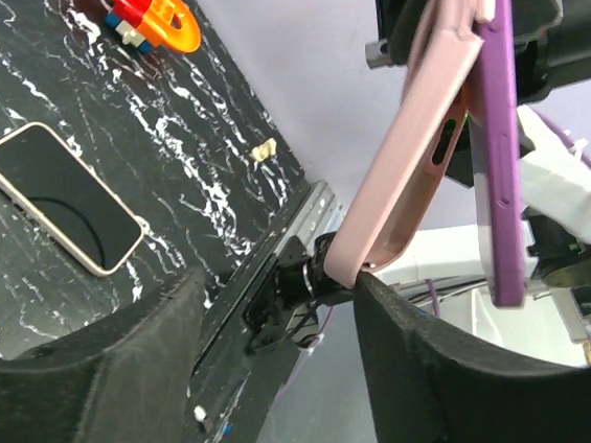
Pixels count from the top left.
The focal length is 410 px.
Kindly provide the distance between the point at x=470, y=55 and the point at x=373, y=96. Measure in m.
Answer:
Looks like 0.623m.
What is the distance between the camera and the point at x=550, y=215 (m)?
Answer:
Roughly 0.395m from the viewpoint.
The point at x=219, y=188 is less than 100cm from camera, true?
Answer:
Yes
